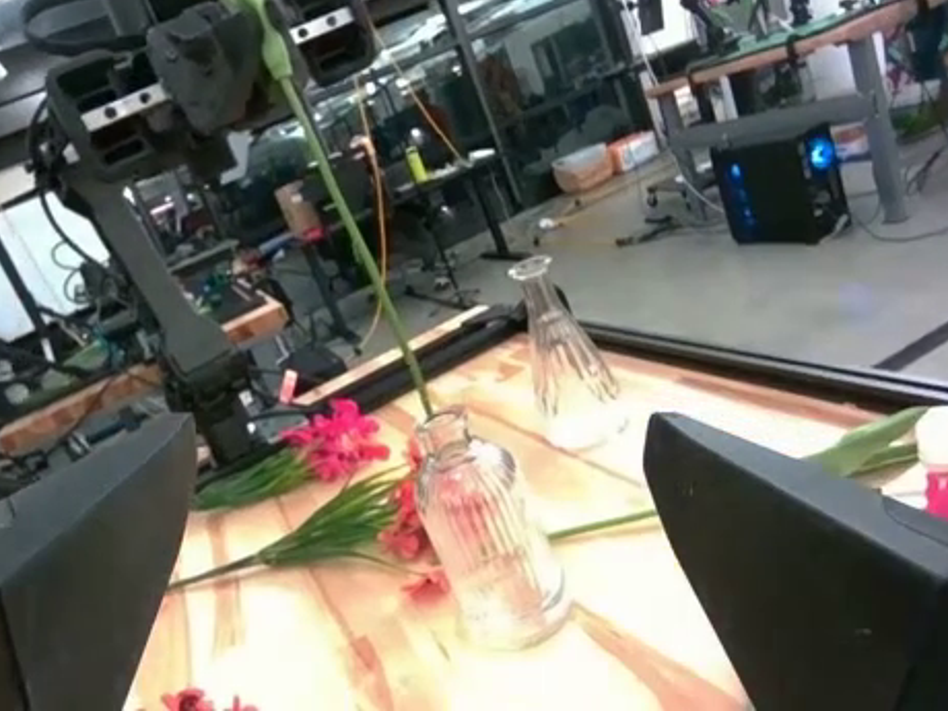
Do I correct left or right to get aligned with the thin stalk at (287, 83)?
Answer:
left
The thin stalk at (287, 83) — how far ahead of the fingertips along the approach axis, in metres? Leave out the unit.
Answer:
0.262
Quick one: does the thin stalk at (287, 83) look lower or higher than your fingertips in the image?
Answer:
higher
